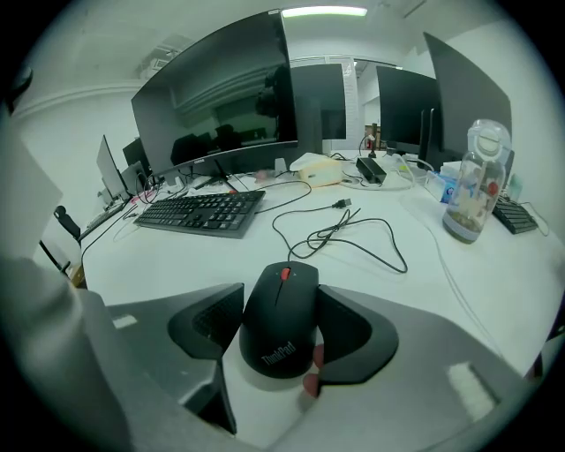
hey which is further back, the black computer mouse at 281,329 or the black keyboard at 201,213 That's the black keyboard.
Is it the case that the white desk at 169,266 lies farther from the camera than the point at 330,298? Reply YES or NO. YES
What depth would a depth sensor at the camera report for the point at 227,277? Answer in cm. Its depth is about 14.7 centimeters.
